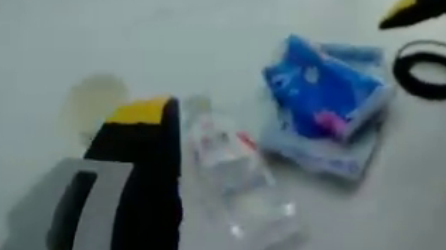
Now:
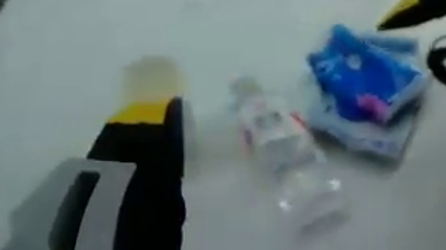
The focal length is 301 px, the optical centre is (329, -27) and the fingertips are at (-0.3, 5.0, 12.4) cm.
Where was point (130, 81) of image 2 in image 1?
[80, 98]
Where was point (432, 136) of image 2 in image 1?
[400, 150]
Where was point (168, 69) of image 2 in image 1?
[117, 87]
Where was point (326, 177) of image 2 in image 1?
[279, 201]
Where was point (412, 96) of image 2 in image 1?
[374, 111]
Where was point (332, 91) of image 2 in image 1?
[289, 106]
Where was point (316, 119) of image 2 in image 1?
[269, 139]
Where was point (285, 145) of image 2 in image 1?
[235, 167]
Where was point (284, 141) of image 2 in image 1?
[234, 163]
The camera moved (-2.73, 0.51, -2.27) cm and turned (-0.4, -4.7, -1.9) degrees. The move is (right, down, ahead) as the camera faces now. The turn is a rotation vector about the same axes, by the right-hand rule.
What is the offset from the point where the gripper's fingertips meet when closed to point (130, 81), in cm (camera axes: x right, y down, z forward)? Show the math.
Match in image 1: (80, 98)
Lens distortion: too large to triangulate
Depth by eye ~ 21.1 cm
Right of the camera ~ -17.7 cm
Down from the camera ~ 9.6 cm
From the fingertips = (right, down, depth) - fingertips = (-17.7, 9.6, 21.1) - (-0.3, 5.0, 12.4) = (-17.4, 4.6, 8.7) cm
Between the fingers? no
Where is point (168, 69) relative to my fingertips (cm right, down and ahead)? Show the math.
Match in image 1: (117, 87)
Lens distortion: too large to triangulate
Depth by eye ~ 23.8 cm
Right of the camera ~ -14.8 cm
Down from the camera ~ 8.9 cm
From the fingertips = (right, down, depth) - fingertips = (-14.8, 8.9, 23.8) - (-0.3, 5.0, 12.4) = (-14.5, 3.9, 11.4) cm
Between the fingers? no
